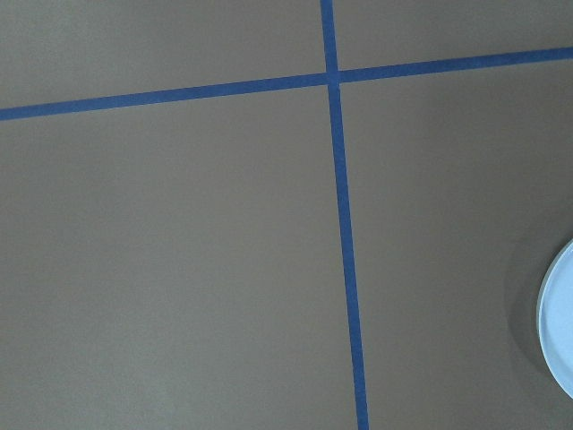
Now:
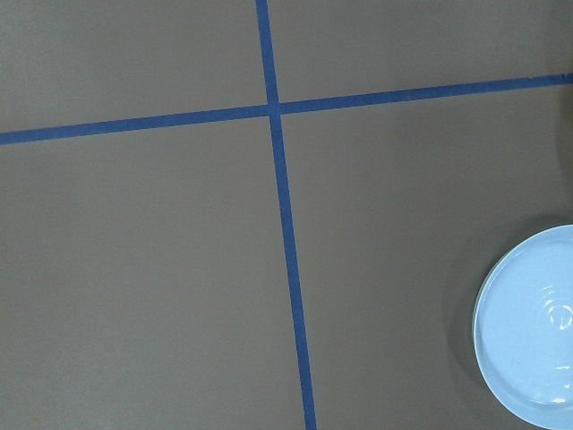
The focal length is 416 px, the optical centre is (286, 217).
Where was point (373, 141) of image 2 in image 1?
[437, 113]
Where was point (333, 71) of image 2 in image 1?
[397, 37]
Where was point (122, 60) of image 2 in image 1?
[180, 27]
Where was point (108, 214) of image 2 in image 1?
[164, 183]
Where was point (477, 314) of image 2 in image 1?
[544, 300]
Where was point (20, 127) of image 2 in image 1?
[81, 96]
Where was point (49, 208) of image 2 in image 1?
[108, 176]
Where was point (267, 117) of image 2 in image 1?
[325, 86]
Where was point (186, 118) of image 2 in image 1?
[243, 87]
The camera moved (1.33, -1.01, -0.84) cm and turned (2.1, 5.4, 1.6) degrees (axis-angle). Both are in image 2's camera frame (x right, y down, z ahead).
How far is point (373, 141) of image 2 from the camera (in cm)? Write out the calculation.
Match in image 1: (437, 113)
Lens distortion: small
Without the rotation = (437, 113) rotated by (-2.1, -5.4, -1.6) degrees = (390, 128)
Shift in x = 390 - 373 = 17 px
Pixels from centre = 390 - 286 = 104 px
Depth = (focal length * move right - pixels from centre * move ahead) / shift = (416 * 1.33 - 104 * (-0.84)) / 17 = (553.28 - (-87.36)) / 17 = 640.64 / 17 = 37.7 cm
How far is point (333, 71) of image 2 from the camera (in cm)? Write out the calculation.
Match in image 1: (397, 37)
Lens distortion: small
Without the rotation = (397, 37) rotated by (-2.1, -5.4, -1.6) degrees = (350, 56)
Shift in x = 350 - 333 = 17 px
Pixels from centre = 350 - 286 = 64 px
Depth = (focal length * move right - pixels from centre * move ahead) / shift = (416 * 1.33 - 64 * (-0.84)) / 17 = (553.28 - (-53.76)) / 17 = 607.04 / 17 = 35.7 cm
